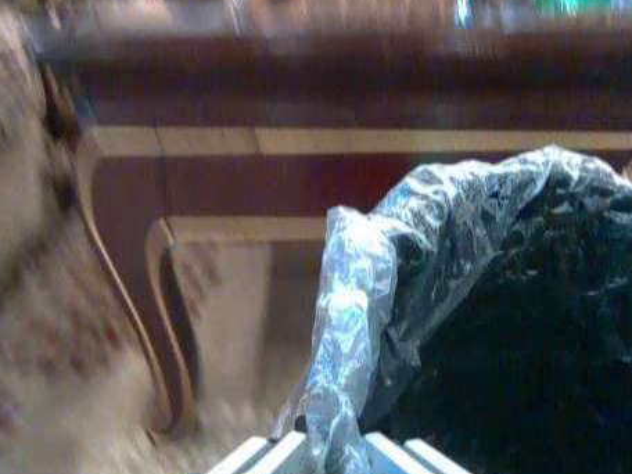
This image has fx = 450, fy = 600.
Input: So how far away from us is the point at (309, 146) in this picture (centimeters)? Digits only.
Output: 57
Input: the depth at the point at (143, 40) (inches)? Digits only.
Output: 20
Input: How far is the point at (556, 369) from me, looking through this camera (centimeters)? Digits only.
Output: 24
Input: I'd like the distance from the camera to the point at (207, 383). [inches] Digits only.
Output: 34
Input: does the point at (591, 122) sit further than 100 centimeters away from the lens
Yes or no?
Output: No.
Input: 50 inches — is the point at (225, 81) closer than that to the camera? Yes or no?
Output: Yes.
